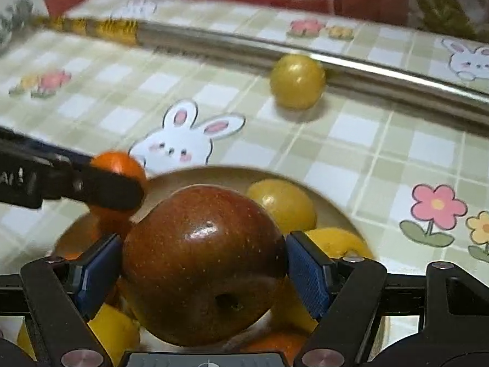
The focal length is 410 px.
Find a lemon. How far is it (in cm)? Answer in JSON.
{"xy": [117, 333], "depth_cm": 18.2}
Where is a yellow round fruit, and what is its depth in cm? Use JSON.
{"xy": [297, 78], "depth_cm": 32.9}
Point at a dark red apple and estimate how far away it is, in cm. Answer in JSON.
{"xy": [205, 259], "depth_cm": 12.0}
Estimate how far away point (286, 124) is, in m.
0.340
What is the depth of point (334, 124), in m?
0.331
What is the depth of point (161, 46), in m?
0.466
